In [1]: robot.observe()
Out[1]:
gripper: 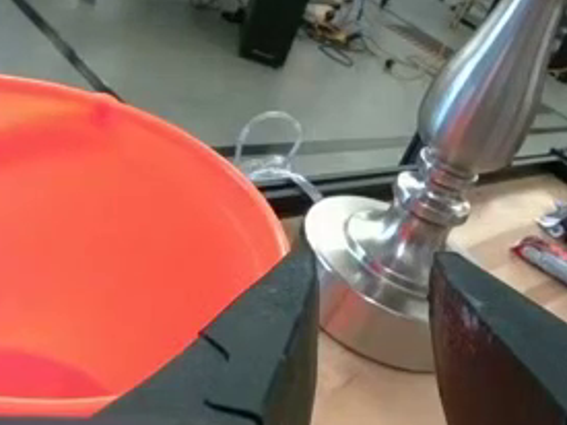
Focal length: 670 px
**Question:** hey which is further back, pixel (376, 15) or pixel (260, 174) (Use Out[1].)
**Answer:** Pixel (376, 15).

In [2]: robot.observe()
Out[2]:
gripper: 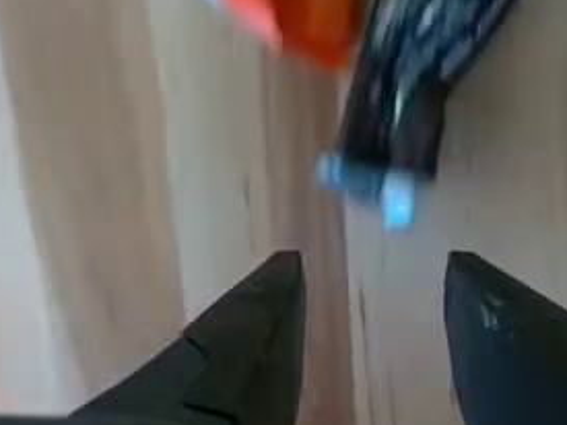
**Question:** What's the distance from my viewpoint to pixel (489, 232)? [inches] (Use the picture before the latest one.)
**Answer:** Approximately 21.9 inches.

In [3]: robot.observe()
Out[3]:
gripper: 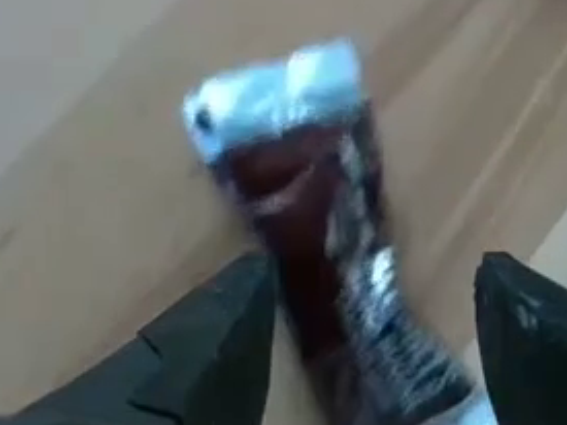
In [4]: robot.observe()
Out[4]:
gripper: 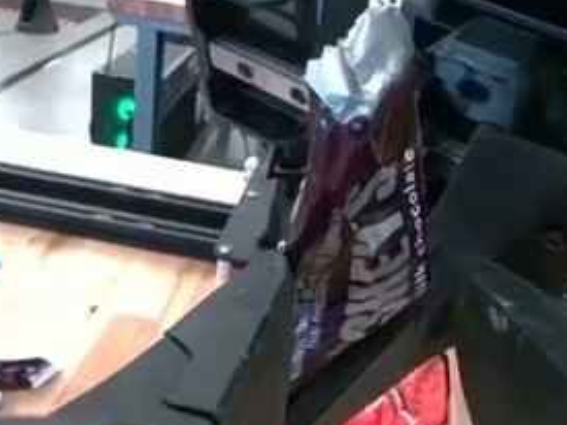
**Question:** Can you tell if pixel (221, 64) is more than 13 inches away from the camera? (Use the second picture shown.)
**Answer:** No.

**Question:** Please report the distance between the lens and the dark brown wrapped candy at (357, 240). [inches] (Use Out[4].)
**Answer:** Approximately 4.5 inches.

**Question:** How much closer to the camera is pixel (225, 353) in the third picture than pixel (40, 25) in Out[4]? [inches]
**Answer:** 164.0 inches.

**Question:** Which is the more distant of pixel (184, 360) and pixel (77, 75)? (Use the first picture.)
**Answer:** Pixel (77, 75).

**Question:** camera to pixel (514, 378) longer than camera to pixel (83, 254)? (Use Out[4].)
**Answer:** No.

